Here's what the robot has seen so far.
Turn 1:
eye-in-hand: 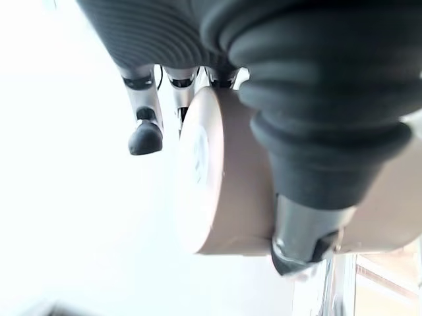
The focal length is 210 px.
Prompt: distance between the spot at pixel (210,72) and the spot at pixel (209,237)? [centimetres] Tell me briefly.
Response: Around 9.1 centimeters.

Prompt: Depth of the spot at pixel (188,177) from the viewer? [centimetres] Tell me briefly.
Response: 11.5 centimeters or so.

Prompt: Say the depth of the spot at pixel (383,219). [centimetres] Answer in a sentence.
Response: It's 10.0 centimeters away.

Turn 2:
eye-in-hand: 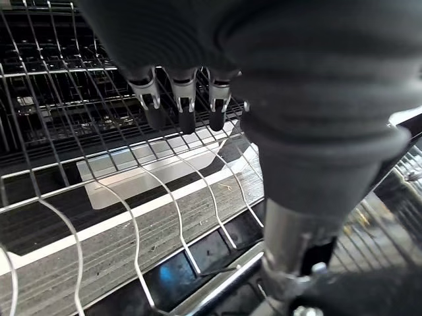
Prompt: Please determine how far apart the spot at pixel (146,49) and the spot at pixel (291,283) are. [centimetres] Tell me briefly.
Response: approx 11.6 centimeters

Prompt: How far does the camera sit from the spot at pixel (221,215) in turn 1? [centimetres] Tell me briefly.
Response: Somewhere near 8.4 centimeters.

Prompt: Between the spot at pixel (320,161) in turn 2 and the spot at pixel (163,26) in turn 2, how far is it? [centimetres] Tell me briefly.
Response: About 6.2 centimeters, straight-line.

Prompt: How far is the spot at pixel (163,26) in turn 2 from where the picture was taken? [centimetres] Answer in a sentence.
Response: It's roughly 6.4 centimeters from the lens.

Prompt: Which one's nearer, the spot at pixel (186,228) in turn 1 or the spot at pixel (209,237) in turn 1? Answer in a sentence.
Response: It looks like the spot at pixel (209,237) in turn 1 is nearer.

